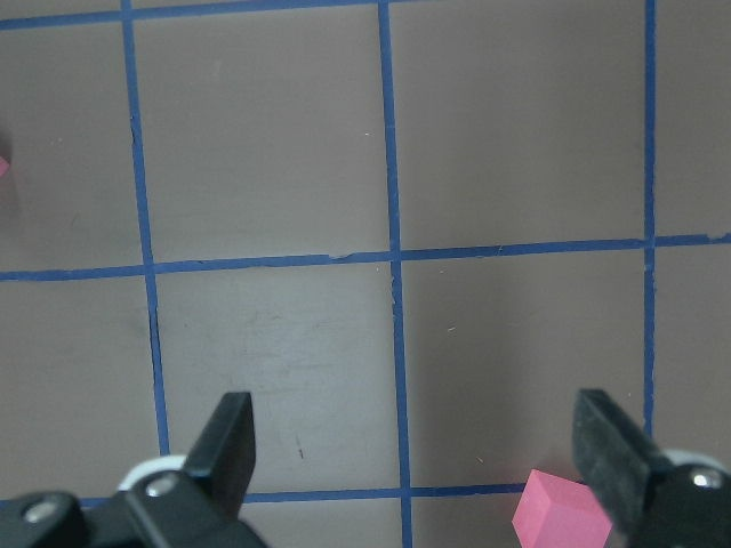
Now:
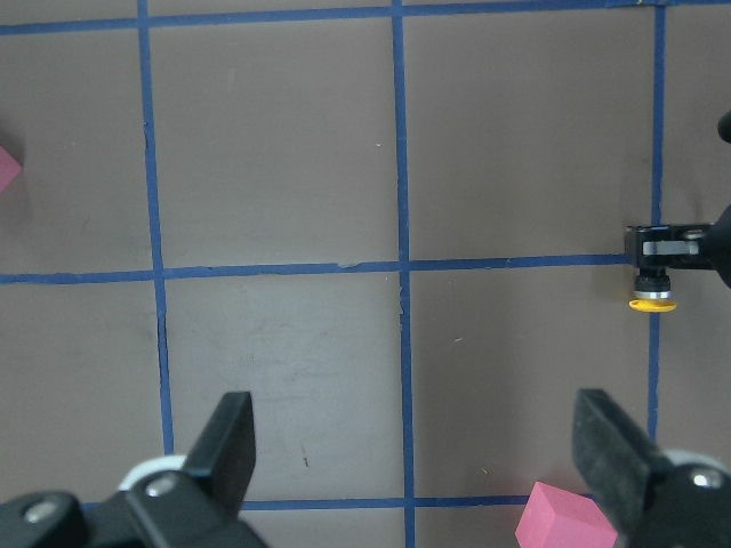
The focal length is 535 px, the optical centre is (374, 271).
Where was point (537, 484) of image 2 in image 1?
[533, 472]
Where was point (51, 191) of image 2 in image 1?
[40, 187]
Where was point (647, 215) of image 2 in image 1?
[640, 199]
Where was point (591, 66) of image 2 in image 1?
[580, 49]
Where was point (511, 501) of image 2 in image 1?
[507, 490]
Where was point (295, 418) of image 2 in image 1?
[289, 410]
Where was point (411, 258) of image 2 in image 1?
[402, 248]
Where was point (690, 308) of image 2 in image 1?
[687, 292]
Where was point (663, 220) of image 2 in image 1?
[656, 204]
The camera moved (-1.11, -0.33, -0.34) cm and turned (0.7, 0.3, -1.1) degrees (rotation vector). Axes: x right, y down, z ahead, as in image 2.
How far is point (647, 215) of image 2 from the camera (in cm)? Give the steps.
Match in image 1: (640, 199)
Lens distortion: small
Without the rotation = (640, 199) rotated by (-0.7, -0.3, 1.1) degrees = (637, 211)
Parallax in x = 637 − 647 = -10 px
Pixels from centre = 637 − 374 = 263 px
Depth = (focal length × move right − pixels from centre × move ahead) / parallax = (535 × (-1.11) − 263 × (-0.34)) / (-10) = (-593.85 − (-89.42)) / (-10) = -504.43 / (-10) = 50.4 cm
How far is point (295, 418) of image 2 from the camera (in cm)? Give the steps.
Match in image 1: (289, 410)
Lens distortion: small
Without the rotation = (289, 410) rotated by (-0.7, -0.3, 1.1) degrees = (283, 415)
Parallax in x = 283 − 295 = -12 px
Pixels from centre = 283 − 374 = -91 px
Depth = (focal length × move right − pixels from centre × move ahead) / parallax = (535 × (-1.11) − (-91) × (-0.34)) / (-12) = (-593.85 − 30.94) / (-12) = -624.79 / (-12) = 52.1 cm
